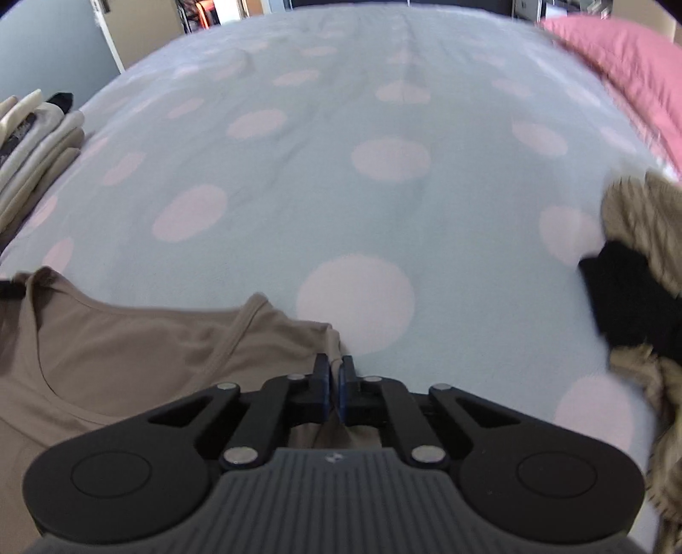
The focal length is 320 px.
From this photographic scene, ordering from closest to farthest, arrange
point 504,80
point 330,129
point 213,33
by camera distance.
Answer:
point 330,129 < point 504,80 < point 213,33

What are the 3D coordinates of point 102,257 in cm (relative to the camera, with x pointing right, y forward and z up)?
(-22.2, 24.4, 2.9)

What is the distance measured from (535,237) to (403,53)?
42.5cm

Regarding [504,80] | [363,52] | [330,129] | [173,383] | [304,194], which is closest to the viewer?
[173,383]

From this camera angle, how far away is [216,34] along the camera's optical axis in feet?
2.476

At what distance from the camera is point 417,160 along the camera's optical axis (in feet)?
0.859

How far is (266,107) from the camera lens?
348 millimetres

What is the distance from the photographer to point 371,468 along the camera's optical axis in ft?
0.173

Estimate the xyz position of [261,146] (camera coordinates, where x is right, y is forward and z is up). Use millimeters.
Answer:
(-75, 299, 144)

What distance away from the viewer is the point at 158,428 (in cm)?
5.9

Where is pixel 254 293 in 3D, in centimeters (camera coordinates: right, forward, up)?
(-5.4, 20.7, -0.4)

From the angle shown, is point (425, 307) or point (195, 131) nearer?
point (425, 307)

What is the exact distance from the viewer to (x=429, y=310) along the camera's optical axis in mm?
187

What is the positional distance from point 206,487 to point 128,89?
92.4 cm

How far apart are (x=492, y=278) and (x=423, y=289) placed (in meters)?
0.049

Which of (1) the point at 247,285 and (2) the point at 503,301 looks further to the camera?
(1) the point at 247,285

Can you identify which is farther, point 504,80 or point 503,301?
point 504,80

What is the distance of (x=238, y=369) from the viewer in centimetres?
15.6

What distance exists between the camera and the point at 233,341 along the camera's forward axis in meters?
0.164

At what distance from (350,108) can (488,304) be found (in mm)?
268

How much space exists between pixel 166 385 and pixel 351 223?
16.7 centimetres

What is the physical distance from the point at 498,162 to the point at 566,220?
3.36 inches

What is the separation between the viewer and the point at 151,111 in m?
0.421
